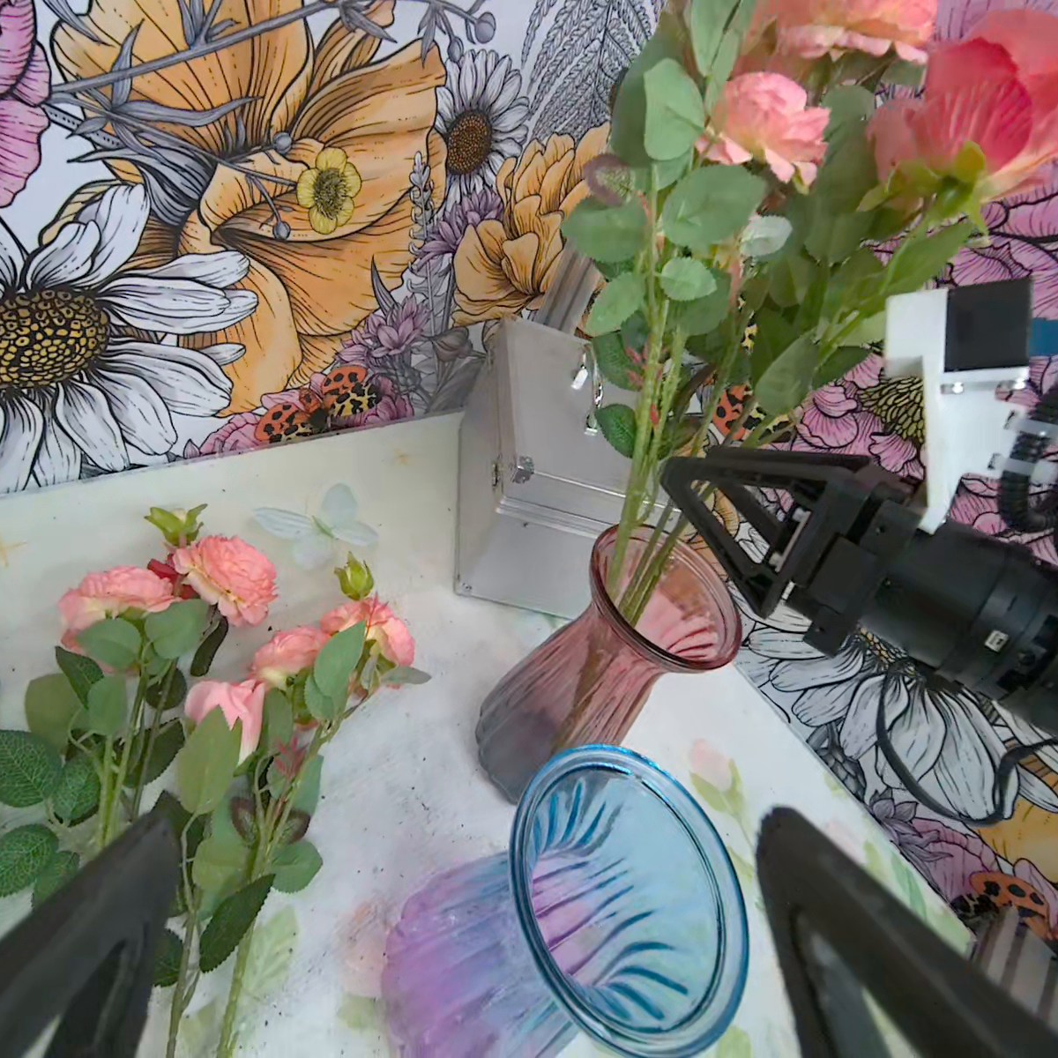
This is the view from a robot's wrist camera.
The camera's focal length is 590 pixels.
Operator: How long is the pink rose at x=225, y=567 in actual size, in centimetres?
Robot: 6.7 cm.
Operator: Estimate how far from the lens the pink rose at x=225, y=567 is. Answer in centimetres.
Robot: 42.7 cm.
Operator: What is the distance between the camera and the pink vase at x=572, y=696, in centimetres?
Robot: 40.1 cm.
